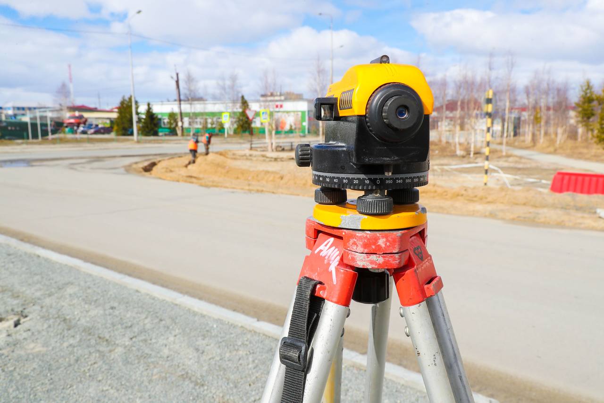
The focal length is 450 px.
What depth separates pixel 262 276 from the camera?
5.30 meters

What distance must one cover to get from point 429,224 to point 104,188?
904cm

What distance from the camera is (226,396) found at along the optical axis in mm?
2668

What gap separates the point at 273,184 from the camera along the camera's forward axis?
46.0 feet

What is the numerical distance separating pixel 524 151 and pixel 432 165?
16.8 m

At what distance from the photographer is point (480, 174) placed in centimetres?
1705

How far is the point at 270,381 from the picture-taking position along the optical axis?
4.74 ft

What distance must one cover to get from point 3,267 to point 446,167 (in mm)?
17688

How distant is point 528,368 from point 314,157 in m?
2.72

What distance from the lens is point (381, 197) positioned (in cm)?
134

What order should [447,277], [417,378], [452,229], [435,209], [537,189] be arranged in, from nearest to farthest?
[417,378] < [447,277] < [452,229] < [435,209] < [537,189]

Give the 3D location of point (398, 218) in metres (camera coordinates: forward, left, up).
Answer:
(1.35, -0.29, -0.05)

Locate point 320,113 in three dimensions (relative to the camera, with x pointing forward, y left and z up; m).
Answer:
(1.46, -0.06, 0.28)

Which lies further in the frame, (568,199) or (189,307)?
(568,199)

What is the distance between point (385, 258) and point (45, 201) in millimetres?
10861

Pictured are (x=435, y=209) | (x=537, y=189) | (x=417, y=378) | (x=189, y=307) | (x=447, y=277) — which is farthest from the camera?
(x=537, y=189)

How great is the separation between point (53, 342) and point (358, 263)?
9.57ft

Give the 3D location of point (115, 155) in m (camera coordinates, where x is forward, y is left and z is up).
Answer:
(25.88, 10.63, 2.61)

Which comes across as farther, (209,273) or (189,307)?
(209,273)

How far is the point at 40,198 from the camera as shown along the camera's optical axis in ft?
35.4

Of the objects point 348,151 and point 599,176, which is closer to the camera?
point 348,151

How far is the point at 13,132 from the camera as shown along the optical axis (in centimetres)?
4800

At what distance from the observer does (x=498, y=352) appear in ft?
11.3
